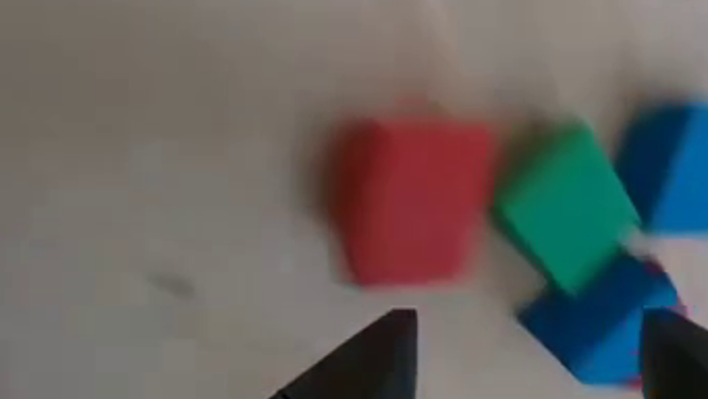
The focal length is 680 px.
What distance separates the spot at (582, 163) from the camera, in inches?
6.4 in.
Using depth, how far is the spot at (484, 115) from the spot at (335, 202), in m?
Best guess: 0.044 m.
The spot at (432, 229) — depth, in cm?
Approximately 15.3 cm.
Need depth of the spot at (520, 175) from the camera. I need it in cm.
Close to 16.5 cm.
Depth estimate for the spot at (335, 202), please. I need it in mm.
I'd estimate 165 mm.
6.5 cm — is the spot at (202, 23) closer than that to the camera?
no
